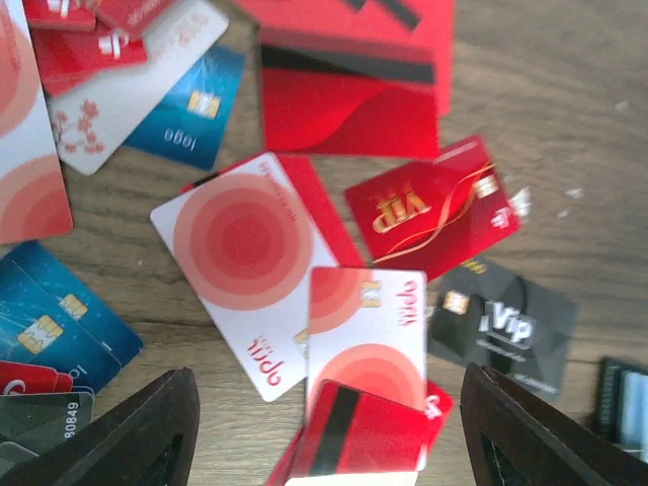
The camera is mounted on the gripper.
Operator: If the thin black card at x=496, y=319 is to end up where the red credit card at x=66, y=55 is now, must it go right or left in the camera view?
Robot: Left
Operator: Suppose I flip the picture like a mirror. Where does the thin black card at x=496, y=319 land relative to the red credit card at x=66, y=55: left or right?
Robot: Left
